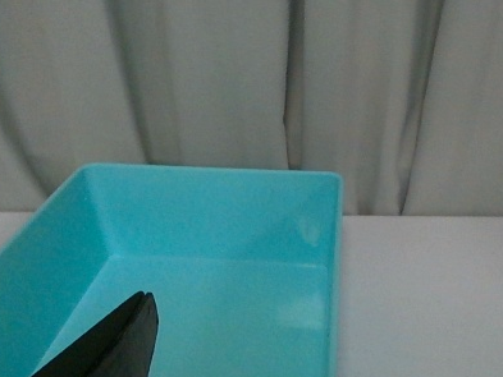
- The turquoise bin at pixel (233, 248), left of the hand or right of it?
- left
- How much approach distance remains between the fingertips and the turquoise bin at pixel (233, 248) in cm?
- approx. 32.3 cm
